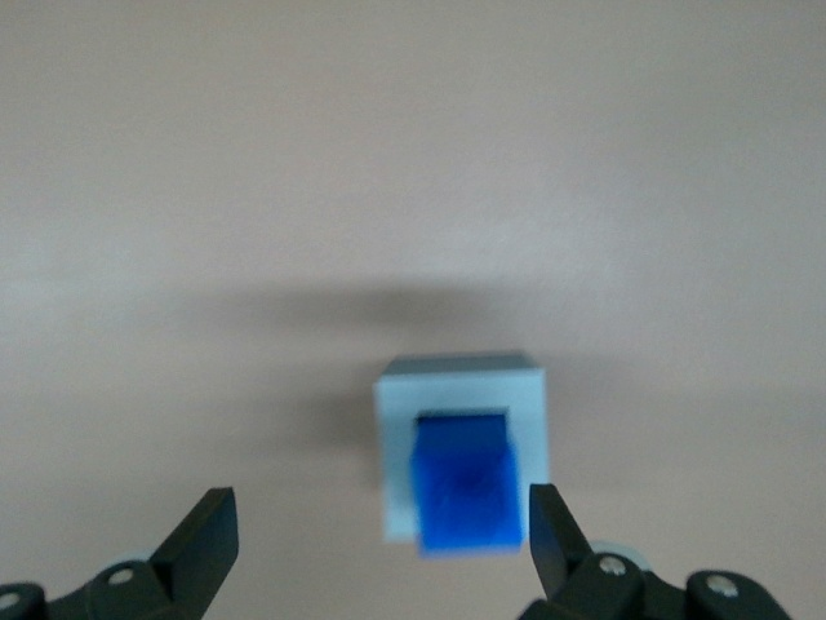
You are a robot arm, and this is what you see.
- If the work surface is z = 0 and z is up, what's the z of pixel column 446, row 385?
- 0.072 m
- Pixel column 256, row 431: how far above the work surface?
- 0.000 m
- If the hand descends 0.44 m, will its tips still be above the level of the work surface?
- no
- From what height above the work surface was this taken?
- 0.344 m
